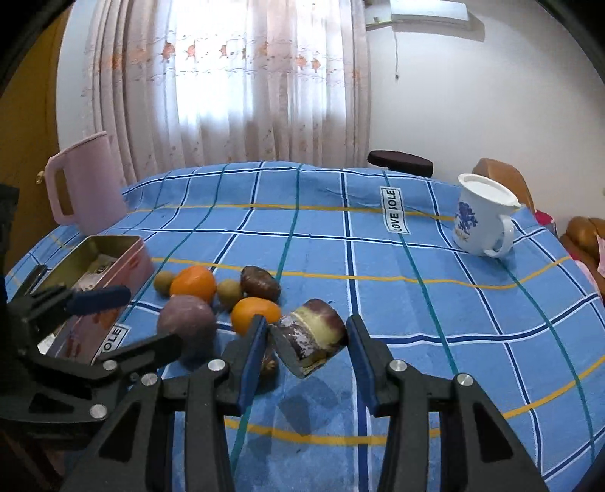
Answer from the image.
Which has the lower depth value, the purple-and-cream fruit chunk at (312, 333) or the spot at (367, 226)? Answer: the purple-and-cream fruit chunk at (312, 333)
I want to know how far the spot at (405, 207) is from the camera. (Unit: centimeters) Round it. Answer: ~34 centimeters
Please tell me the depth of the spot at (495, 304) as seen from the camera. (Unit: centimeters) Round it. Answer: ~19 centimeters
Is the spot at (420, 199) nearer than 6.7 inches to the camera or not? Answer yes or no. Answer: no
